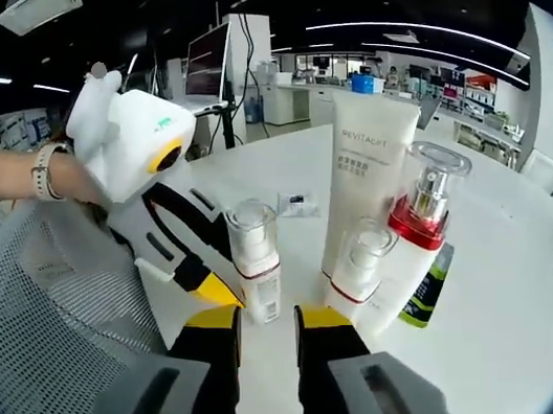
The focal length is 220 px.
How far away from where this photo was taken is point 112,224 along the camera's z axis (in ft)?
0.410

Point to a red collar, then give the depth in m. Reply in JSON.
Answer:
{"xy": [414, 230], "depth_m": 0.105}

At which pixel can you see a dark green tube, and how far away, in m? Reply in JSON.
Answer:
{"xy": [427, 286], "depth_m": 0.198}

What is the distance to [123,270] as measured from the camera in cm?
22.7

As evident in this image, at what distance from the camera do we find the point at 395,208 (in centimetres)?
11.7

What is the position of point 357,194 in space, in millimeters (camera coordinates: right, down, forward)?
(54, -8, 140)

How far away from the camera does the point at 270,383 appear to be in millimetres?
137

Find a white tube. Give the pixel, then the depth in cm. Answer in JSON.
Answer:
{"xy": [358, 182], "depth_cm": 13.6}

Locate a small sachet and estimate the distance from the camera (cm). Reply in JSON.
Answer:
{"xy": [296, 203], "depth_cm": 35.6}

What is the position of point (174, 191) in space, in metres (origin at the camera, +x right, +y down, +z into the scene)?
(-0.084, -0.013, 0.169)

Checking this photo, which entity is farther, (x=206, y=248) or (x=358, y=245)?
(x=206, y=248)

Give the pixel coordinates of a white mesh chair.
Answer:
[42, 313]

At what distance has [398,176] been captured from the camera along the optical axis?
4.53 inches

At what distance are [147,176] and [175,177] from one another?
5.3cm

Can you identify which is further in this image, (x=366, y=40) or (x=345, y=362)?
(x=366, y=40)

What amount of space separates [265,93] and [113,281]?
152.78 inches

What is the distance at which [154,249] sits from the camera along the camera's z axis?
14.1 centimetres

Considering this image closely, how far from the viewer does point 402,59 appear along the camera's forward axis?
12.187 ft

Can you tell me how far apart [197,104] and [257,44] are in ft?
13.270

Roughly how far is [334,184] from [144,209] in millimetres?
141

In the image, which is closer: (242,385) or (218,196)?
(242,385)

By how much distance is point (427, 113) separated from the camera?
1.486 m
